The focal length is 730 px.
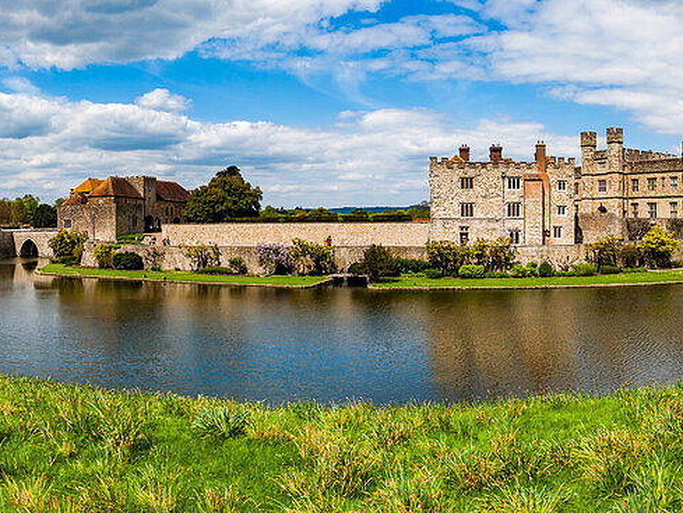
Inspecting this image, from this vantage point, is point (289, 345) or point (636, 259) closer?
point (289, 345)

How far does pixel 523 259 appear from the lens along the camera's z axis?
146 ft

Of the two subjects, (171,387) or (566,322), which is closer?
(171,387)

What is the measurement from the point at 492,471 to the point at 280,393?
1101 cm

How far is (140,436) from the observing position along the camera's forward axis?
8.96m

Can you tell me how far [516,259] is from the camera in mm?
44639

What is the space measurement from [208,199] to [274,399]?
191ft

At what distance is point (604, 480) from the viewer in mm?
6586

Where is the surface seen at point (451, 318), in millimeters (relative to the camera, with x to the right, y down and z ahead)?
(4447, 2450, 28882)

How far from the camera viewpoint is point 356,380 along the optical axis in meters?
18.8

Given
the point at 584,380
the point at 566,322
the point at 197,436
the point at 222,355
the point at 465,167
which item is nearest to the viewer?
the point at 197,436

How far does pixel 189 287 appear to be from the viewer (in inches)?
1753

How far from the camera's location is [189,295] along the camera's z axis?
40.0m

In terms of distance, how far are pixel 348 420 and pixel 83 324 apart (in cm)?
2177

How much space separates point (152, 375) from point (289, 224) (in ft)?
117

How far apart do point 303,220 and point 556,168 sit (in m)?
23.3

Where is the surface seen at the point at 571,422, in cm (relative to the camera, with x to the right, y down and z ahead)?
(312, 225, 962)

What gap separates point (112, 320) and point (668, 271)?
3193 cm

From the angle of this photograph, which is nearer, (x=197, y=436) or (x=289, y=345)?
(x=197, y=436)

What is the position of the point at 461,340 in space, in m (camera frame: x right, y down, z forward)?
(3.99, 2.76, 23.82)

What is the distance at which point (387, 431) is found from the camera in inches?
363

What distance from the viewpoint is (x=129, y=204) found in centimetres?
7390

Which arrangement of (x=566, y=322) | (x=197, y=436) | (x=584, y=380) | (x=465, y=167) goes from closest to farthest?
1. (x=197, y=436)
2. (x=584, y=380)
3. (x=566, y=322)
4. (x=465, y=167)
